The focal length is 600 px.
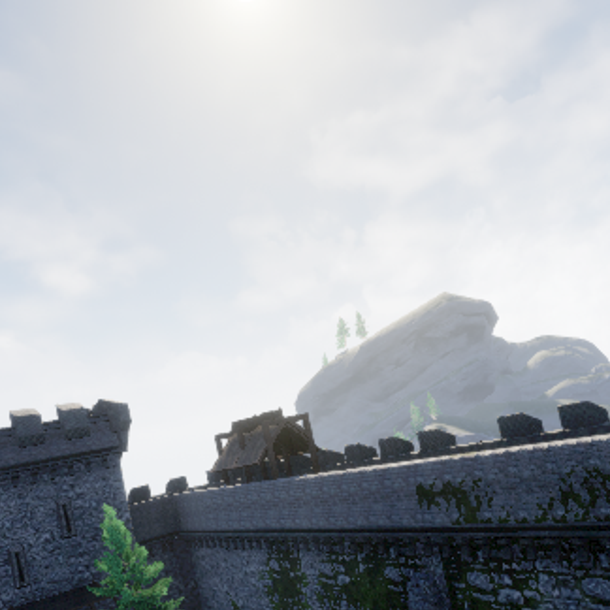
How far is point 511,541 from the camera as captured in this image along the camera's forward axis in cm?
1962

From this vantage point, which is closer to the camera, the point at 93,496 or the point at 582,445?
the point at 582,445

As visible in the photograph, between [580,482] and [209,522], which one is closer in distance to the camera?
[580,482]

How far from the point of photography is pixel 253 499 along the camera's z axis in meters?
33.2

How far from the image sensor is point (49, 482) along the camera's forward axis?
120 feet

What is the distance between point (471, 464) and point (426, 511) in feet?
10.7

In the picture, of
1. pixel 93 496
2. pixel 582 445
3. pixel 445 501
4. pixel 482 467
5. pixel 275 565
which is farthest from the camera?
pixel 93 496

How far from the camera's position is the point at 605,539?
53.9 feet

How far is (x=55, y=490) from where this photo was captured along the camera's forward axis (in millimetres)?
36605

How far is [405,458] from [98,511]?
20.4m

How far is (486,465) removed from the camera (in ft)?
65.3

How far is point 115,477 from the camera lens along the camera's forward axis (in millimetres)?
38653

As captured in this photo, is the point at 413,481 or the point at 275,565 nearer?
the point at 413,481

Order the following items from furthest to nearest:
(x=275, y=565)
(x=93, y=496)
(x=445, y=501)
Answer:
(x=93, y=496) → (x=275, y=565) → (x=445, y=501)

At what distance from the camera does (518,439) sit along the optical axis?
23377 millimetres

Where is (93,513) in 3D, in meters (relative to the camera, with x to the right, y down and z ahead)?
(-12.93, 13.21, 37.24)

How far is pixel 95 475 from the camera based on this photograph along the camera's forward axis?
125 feet

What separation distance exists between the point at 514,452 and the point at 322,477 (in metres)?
11.2

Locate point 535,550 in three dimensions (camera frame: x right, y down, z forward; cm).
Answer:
(786, 847, 1878)

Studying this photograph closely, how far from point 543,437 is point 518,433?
4.50 feet

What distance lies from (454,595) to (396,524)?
364cm

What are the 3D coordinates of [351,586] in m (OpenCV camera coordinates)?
(2.21, 13.65, 27.04)

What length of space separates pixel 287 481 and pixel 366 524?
20.2ft
